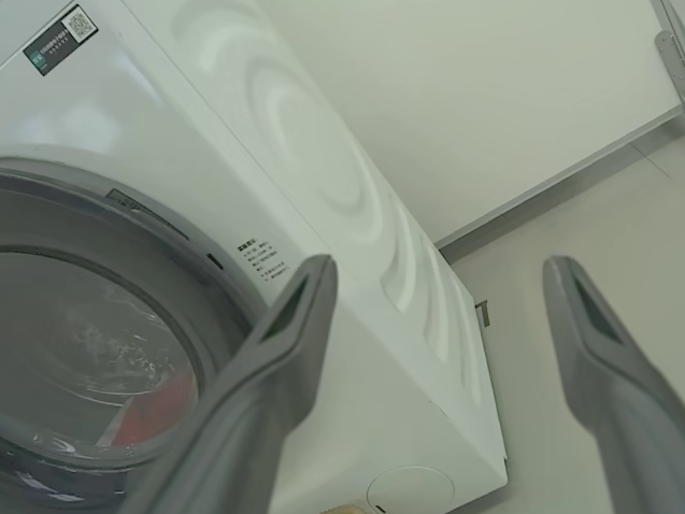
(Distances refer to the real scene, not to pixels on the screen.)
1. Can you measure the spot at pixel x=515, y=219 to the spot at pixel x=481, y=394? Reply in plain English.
The vector from the spot at pixel x=515, y=219 to the spot at pixel x=481, y=394 has a length of 60.3cm.
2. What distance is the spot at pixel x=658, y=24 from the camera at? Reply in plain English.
The range from the camera to the spot at pixel x=658, y=24 is 94.5cm.
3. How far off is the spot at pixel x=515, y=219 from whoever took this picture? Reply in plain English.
From the lens, the spot at pixel x=515, y=219 is about 124.6cm away.
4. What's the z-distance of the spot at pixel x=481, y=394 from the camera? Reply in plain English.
Looking through the camera, the spot at pixel x=481, y=394 is about 76.4cm away.
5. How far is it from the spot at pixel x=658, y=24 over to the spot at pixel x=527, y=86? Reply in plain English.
The real-world distance between the spot at pixel x=658, y=24 and the spot at pixel x=527, y=86 is approximately 27.1cm.
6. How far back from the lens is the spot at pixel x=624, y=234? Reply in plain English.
The distance from the camera to the spot at pixel x=624, y=234 is 94.1cm.
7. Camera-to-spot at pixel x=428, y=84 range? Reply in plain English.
From the look of it, the spot at pixel x=428, y=84 is 102.5cm from the camera.
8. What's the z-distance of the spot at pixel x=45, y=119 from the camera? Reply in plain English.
From the lens, the spot at pixel x=45, y=119 is about 49.4cm away.
